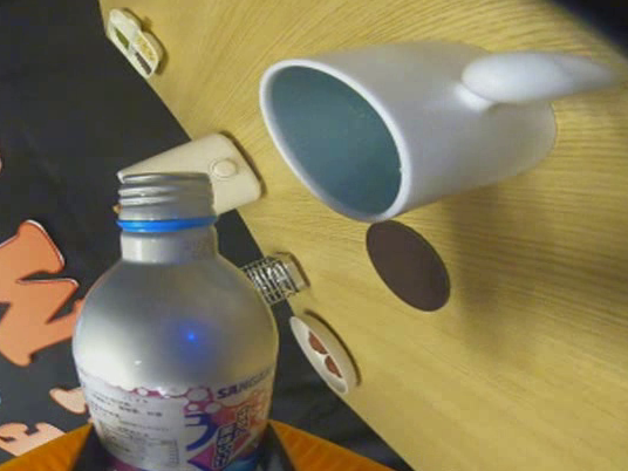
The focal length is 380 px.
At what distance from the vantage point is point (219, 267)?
105 millimetres

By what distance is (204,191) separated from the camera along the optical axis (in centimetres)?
10.1

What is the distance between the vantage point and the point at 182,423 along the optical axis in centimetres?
8.7

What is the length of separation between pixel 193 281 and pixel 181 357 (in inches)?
0.92

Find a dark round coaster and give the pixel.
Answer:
(408, 265)

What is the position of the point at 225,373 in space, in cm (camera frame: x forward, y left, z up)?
(9.1, 2.1, -4.1)

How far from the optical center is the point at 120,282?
0.301 ft

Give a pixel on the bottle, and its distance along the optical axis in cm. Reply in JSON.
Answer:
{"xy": [175, 349], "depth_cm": 8.5}

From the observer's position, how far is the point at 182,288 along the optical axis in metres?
0.093

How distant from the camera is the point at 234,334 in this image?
0.314 ft

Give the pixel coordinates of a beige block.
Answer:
(213, 171)

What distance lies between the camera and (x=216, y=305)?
0.314 feet

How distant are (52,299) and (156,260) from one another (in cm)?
74.3

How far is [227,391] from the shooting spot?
0.092 m

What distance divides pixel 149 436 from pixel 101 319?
0.042m

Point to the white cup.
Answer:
(407, 132)

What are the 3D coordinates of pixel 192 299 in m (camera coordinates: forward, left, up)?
(0.093, 0.031, -0.019)

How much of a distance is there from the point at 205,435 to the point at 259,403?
2.1cm

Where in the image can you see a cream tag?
[134, 41]

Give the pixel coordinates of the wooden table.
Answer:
(558, 349)
